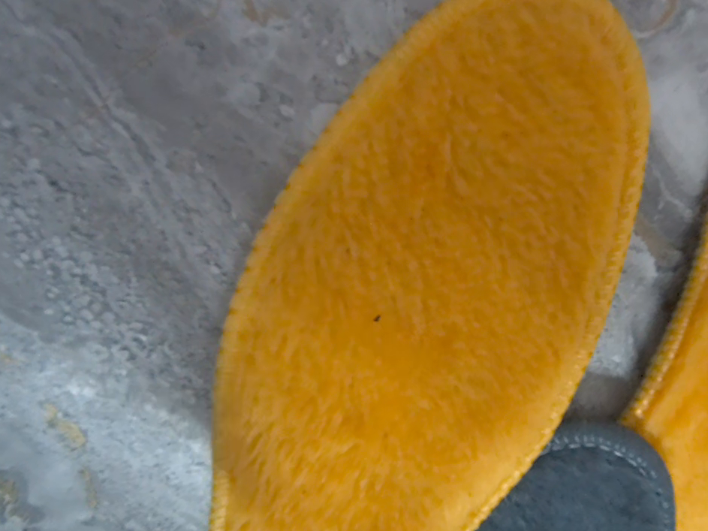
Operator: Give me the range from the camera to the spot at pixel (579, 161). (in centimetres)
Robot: Estimated at 10.3 centimetres.
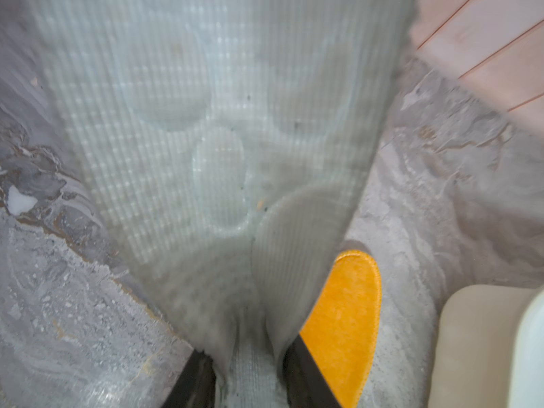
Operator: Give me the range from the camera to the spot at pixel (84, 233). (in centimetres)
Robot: Estimated at 16.5 centimetres.
